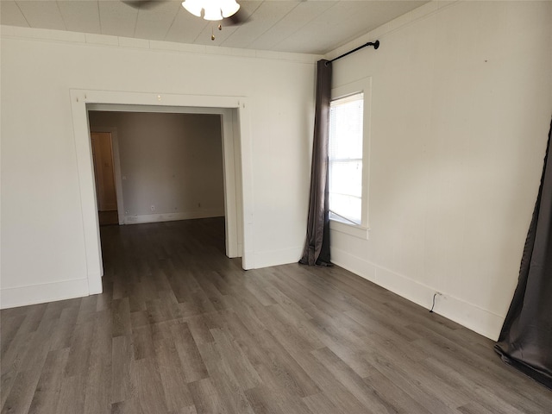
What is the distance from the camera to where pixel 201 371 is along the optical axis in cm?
234

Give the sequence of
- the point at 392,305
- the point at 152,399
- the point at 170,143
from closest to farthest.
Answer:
the point at 152,399 < the point at 392,305 < the point at 170,143

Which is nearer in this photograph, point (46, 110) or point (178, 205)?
point (46, 110)

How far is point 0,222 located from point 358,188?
368cm

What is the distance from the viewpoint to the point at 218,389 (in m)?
2.15

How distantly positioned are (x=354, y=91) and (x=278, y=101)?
0.96m

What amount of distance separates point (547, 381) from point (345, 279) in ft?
6.86

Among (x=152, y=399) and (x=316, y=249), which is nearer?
(x=152, y=399)

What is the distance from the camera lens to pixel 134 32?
3.47 metres

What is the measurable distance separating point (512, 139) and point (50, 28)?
4.06 meters

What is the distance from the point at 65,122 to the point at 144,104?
2.56 feet

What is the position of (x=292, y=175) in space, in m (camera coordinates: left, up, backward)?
(-0.22, 0.41, -4.58)

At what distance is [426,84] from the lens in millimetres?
3068

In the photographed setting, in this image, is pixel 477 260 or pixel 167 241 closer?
pixel 477 260

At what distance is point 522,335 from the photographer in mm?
2299

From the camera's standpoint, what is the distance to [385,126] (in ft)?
11.7

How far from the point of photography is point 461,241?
2844 millimetres

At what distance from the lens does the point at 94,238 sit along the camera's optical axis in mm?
3701

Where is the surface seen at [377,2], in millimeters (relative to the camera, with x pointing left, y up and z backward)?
(-845, 1709, -2916)

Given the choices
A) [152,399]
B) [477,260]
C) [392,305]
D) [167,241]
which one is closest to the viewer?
[152,399]

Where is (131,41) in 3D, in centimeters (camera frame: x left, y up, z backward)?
(150, 171, -362)

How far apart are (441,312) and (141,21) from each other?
3.75 meters

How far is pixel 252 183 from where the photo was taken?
4367mm
